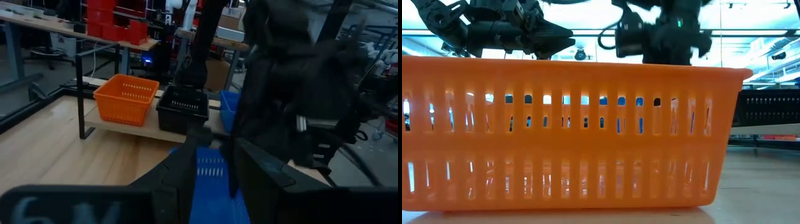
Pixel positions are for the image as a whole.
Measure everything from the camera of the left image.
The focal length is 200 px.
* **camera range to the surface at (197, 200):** 343 millimeters
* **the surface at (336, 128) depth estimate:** 768 millimeters
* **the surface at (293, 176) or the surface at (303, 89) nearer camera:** the surface at (293, 176)
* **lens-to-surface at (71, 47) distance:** 3441 millimeters
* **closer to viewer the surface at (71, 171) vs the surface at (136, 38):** the surface at (71, 171)
